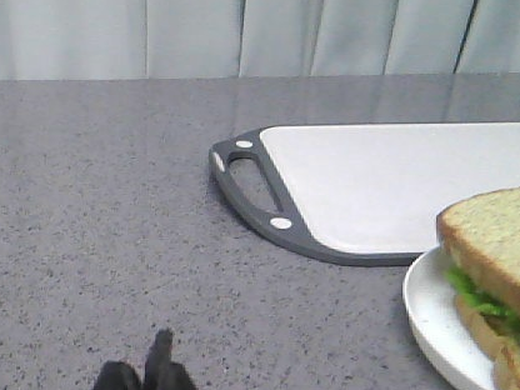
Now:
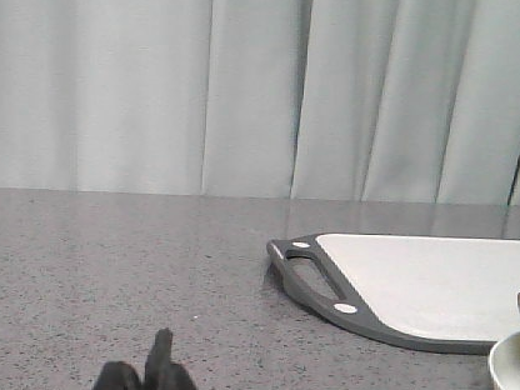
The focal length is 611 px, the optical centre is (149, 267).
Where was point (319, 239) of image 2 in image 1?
[262, 135]
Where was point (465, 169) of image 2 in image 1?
[414, 38]
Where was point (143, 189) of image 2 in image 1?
[86, 76]
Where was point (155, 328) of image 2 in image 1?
[100, 256]
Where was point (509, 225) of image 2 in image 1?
[451, 100]
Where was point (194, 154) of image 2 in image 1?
[137, 35]
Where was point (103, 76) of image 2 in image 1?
out of view
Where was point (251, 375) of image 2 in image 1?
[190, 306]
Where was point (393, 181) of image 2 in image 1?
[342, 55]
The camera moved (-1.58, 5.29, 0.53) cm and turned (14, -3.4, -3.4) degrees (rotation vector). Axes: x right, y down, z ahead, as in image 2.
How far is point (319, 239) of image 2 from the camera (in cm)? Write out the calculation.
Same point in image 1: (262, 135)
Lens distortion: small
Corrected for the turn = (262, 135) rotated by (-14, 3.4, 3.4) degrees = (301, 293)
Disparity in y = 293 - 239 = 54 px
Pixels from centre = 293 - 267 = 26 px
Depth = (focal length × move down - pixels from centre × move ahead) / disparity = (611 × 5.29 - 26 × 0.53) / 54 = (3232.19 - 13.78) / 54 = 3218.41 / 54 = 59.6 cm
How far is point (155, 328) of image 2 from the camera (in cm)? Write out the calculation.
Same point in image 1: (100, 256)
Lens distortion: small
Corrected for the turn = (100, 256) rotated by (-14, 3.4, 3.4) degrees = (132, 406)
Disparity in y = 406 - 328 = 78 px
Pixels from centre = 406 - 267 = 139 px
Depth = (focal length × move down - pixels from centre × move ahead) / disparity = (611 × 5.29 - 139 × 0.53) / 78 = (3232.19 - 73.67) / 78 = 3158.52 / 78 = 40.5 cm
